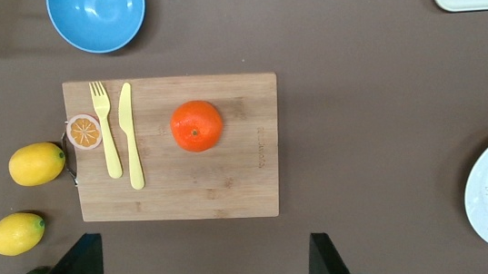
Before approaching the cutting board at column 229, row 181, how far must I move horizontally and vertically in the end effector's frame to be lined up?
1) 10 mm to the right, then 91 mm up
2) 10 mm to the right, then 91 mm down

2

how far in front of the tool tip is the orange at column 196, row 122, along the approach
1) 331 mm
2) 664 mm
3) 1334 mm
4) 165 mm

1

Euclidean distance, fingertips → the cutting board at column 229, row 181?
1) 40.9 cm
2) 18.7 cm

1

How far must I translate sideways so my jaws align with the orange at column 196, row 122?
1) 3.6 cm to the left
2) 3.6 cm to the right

1

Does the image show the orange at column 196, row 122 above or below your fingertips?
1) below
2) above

2

